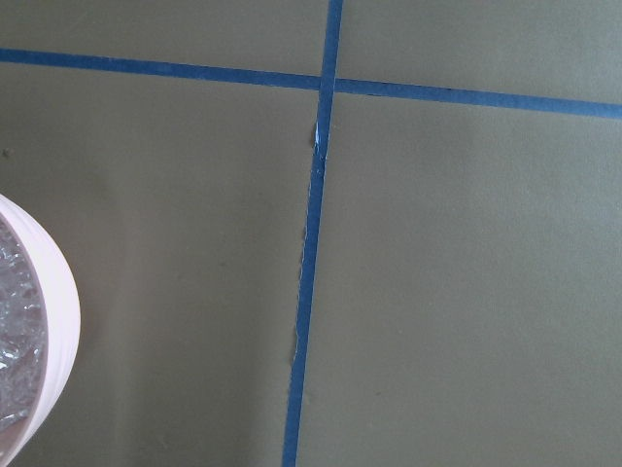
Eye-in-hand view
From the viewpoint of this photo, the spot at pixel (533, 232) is 33 centimetres away.
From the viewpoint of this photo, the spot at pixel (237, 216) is 33 centimetres away.
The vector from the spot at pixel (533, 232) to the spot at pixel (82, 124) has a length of 34 centimetres.
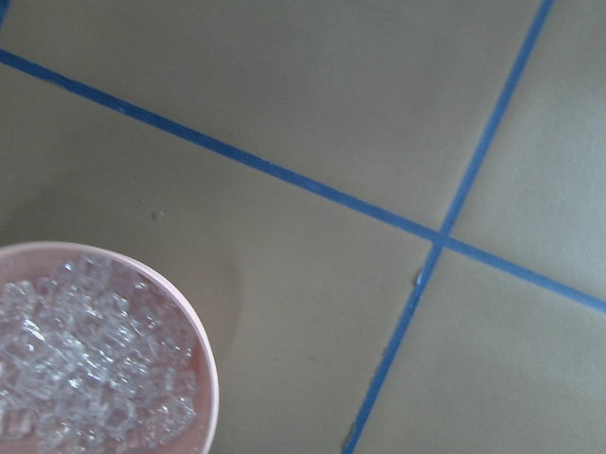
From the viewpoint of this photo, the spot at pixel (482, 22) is 38 centimetres away.
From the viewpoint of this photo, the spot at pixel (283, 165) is 37 centimetres away.
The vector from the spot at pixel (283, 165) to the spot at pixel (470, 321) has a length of 22 centimetres.
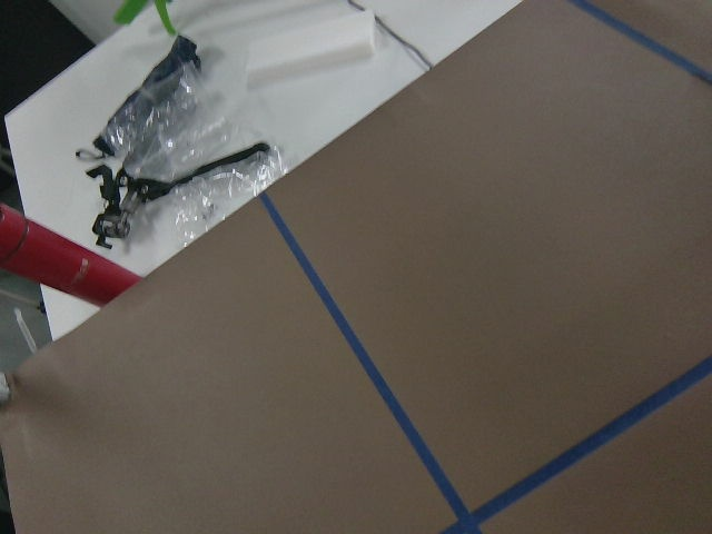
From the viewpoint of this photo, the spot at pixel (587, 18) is 54 centimetres away.
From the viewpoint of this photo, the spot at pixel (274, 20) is 92 centimetres away.
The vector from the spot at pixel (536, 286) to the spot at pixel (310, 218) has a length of 25 centimetres.
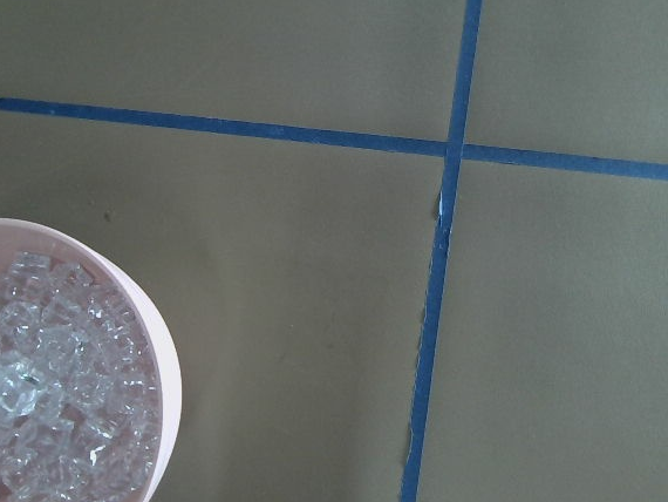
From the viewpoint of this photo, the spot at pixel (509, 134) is 36 centimetres away.
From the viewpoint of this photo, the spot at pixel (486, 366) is 35 centimetres away.
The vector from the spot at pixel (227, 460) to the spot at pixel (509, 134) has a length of 29 centimetres.
